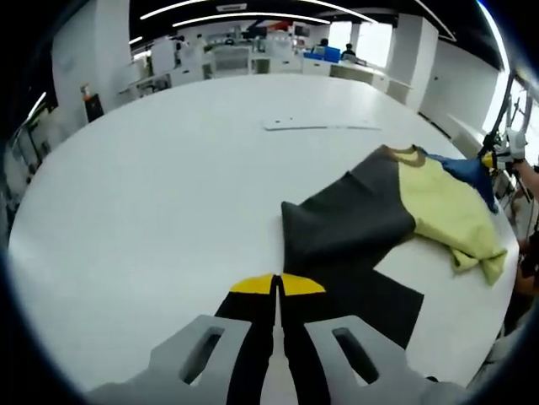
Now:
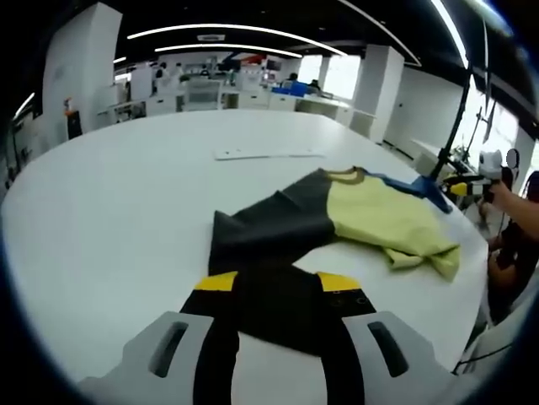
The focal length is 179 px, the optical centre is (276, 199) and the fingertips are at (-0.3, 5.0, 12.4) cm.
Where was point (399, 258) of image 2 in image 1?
[463, 261]
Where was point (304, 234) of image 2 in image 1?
[387, 232]
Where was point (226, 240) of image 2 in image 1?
[302, 239]
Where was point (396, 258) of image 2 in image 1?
[461, 261]
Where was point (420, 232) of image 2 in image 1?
[479, 231]
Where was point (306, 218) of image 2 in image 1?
[384, 209]
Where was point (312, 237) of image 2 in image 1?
[394, 235]
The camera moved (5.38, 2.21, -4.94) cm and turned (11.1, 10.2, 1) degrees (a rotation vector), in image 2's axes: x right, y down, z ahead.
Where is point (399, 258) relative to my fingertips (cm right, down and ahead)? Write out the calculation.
In image 1: (463, 261)
Lens distortion: too large to triangulate
Depth ≈ 19.4 cm
Right of the camera ≈ 16.9 cm
Down from the camera ≈ 8.1 cm
From the fingertips = (right, down, depth) − fingertips = (16.9, 8.1, 19.4) − (-0.3, 5.0, 12.4) = (17.2, 3.1, 7.0) cm
Between the fingers? no
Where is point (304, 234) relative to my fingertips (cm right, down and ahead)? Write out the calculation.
In image 1: (387, 232)
Lens distortion: too large to triangulate
Depth ≈ 21.9 cm
Right of the camera = (x − centre x) × depth / focal length = (304 − 276) × 21.9 / 179 = 3.4 cm
Down from the camera = (y − centre y) × depth / focal length = (234 − 199) × 21.9 / 179 = 4.3 cm
From the fingertips = (right, down, depth) − fingertips = (3.4, 4.3, 21.9) − (-0.3, 5.0, 12.4) = (3.7, -0.7, 9.5) cm
Between the fingers? no
